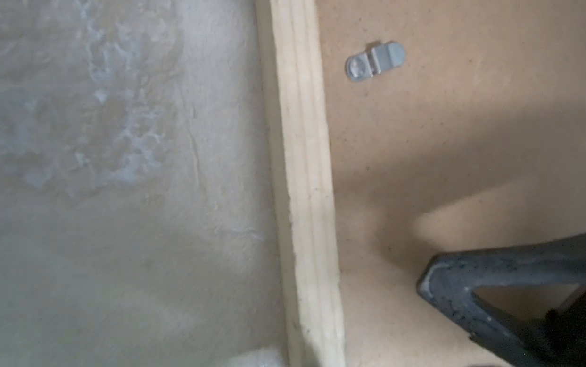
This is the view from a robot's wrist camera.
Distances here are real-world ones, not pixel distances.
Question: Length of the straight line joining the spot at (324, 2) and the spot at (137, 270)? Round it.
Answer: roughly 10 cm

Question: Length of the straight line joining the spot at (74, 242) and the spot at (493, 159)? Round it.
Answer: roughly 16 cm

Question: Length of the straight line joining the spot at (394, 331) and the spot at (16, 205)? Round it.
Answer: roughly 13 cm

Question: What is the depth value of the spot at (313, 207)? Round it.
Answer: roughly 10 cm

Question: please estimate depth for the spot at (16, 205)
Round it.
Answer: roughly 9 cm

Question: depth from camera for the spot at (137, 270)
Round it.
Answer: roughly 10 cm

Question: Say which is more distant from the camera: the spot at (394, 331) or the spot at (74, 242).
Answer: the spot at (394, 331)

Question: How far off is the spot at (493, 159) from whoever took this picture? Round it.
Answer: roughly 13 cm

